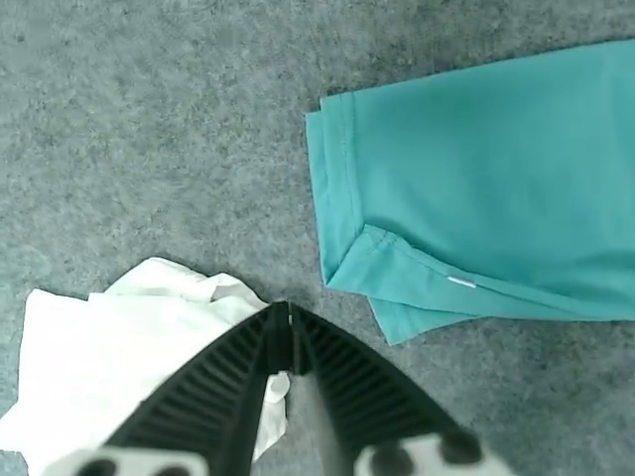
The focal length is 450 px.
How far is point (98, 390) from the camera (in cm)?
25.5
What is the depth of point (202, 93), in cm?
26.5
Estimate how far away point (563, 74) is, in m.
0.241
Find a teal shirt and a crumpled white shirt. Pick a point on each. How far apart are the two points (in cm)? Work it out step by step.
Teal shirt: at (486, 208), depth ≈ 25.1 cm
Crumpled white shirt: at (130, 347), depth ≈ 25.2 cm
Offset across the image ≈ 21.4 cm
Depth offset = 25.2 − 25.1 = 0.1 cm
Total distance = √(offset across the image² + depth offset²) = √(21.4² + 0.1²) = 21.4 cm
